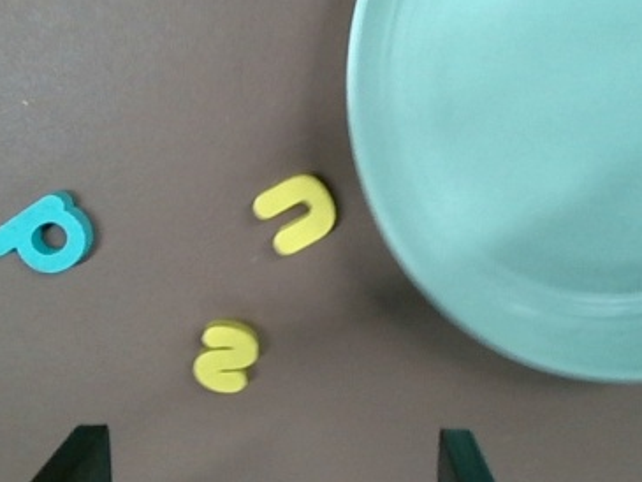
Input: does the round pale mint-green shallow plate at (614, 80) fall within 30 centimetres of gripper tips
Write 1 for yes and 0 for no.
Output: 1
